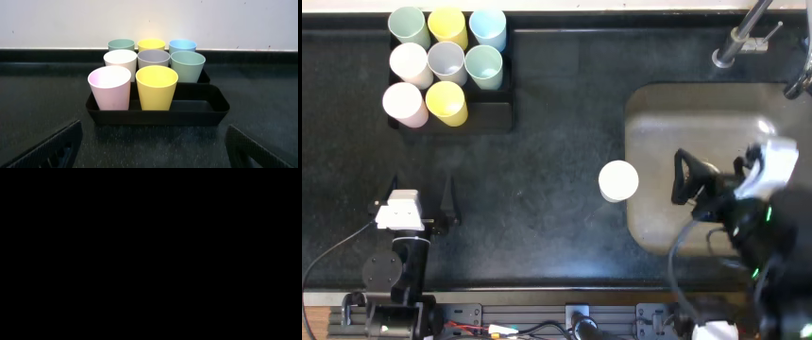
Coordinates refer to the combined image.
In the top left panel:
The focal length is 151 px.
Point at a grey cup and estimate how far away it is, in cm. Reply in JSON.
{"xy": [154, 58], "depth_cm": 36.1}
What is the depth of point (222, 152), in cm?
23.9
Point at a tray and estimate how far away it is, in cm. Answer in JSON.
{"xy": [158, 117], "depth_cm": 26.4}
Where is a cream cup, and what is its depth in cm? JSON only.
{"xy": [120, 61], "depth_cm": 33.6}
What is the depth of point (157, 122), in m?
0.274
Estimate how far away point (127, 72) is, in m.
0.277
